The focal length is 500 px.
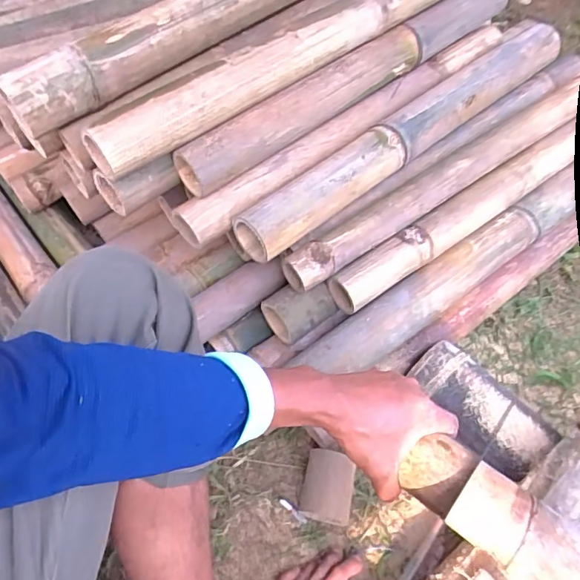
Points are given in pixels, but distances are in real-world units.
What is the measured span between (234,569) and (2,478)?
37.8 cm

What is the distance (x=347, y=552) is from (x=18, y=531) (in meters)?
0.379

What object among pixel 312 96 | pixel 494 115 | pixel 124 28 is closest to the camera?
pixel 124 28

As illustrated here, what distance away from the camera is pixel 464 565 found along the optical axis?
1.526 feet

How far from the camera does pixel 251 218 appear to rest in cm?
58.1

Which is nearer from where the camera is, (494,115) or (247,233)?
(247,233)

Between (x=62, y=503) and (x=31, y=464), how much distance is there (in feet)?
0.227

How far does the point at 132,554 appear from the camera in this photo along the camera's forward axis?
42.7 centimetres

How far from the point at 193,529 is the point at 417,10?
0.710m

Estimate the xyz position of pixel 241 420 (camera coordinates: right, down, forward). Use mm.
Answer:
(-37, 100, 383)

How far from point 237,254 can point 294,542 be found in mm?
379

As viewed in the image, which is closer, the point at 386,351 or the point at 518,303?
the point at 386,351

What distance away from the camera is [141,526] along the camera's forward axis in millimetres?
426

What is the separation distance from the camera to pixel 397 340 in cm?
64.2

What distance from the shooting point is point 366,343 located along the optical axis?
2.042ft

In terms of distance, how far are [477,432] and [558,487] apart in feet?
0.403

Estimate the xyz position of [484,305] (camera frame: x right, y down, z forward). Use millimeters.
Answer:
(278, 22, 713)

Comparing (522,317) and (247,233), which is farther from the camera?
(522,317)

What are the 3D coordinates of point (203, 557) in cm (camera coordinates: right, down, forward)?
(-7.8, 24.2, 45.2)

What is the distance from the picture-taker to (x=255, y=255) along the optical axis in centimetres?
62.5

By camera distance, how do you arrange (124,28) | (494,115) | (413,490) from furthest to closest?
(494,115), (124,28), (413,490)

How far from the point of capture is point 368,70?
26.18 inches

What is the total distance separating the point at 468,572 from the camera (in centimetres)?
45.4
